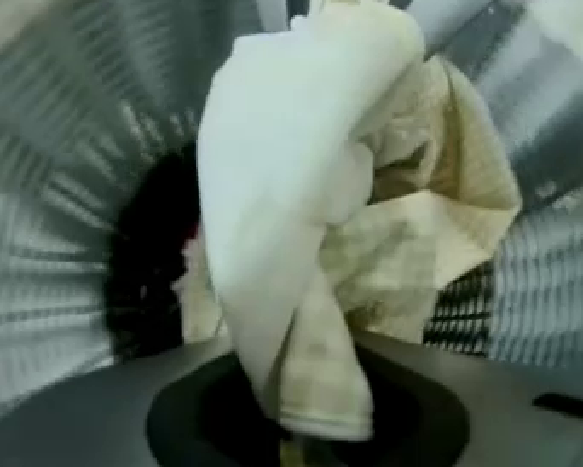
pixel [106, 19] z-depth:
8.6 centimeters
pixel [515, 106] z-depth:
14.0 centimeters
pixel [108, 144] z-depth:
14.6 centimeters
pixel [132, 334] z-depth:
20.2 centimeters
pixel [495, 287] z-depth:
17.9 centimeters
pixel [478, 314] z-depth:
18.8 centimeters
camera range to pixel [150, 166]:
19.6 centimeters
